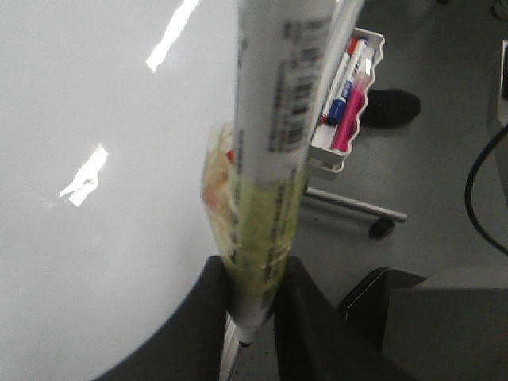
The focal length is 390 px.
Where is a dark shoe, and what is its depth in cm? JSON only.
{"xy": [393, 107], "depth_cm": 137.1}
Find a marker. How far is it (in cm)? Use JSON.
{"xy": [270, 159], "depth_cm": 8.4}
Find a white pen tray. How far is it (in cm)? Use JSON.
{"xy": [346, 96], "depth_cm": 51.6}
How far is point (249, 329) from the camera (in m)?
0.120
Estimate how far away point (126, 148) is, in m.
0.207
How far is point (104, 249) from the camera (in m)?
0.192
